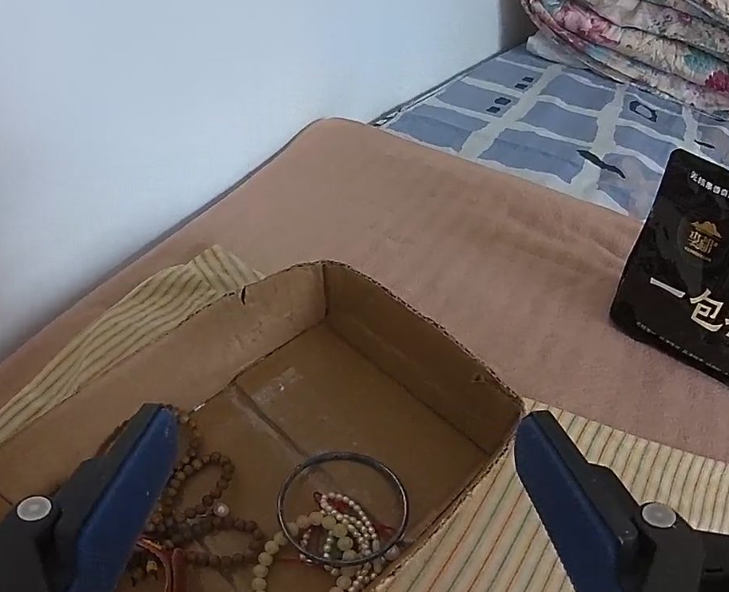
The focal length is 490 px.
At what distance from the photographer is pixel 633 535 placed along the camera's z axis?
67mm

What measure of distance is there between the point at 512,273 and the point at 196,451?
0.939 feet

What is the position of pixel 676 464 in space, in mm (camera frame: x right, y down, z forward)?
(208, 113, 266)

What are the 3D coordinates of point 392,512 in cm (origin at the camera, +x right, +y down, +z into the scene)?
(1.6, 11.9, 25.2)

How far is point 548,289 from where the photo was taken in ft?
1.291

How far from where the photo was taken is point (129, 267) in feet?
1.308

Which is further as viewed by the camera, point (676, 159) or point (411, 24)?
point (411, 24)

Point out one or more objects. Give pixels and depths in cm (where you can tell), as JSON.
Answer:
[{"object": "cardboard box", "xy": [401, 335], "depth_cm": 29.6}, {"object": "thin dark bangle", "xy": [343, 506]}, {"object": "pale bead bracelets", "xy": [312, 575]}]

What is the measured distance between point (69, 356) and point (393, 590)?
27.8 centimetres

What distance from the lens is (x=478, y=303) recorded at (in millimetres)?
380

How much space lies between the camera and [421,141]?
600mm

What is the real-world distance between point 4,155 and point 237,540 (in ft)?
1.002

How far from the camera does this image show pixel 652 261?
1.038 ft

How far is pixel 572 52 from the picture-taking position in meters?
0.889

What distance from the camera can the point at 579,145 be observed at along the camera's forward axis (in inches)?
24.30

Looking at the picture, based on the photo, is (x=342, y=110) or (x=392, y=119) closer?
(x=342, y=110)

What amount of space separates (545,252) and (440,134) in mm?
266

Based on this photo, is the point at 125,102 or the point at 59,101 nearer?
the point at 59,101
